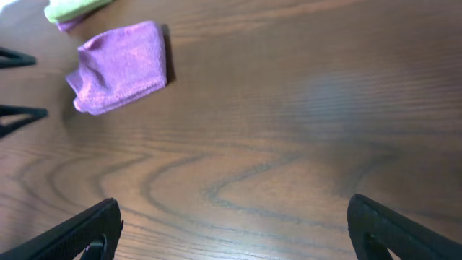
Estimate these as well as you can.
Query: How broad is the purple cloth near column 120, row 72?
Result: 160 millimeters.
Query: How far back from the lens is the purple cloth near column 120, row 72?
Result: 350 millimeters.
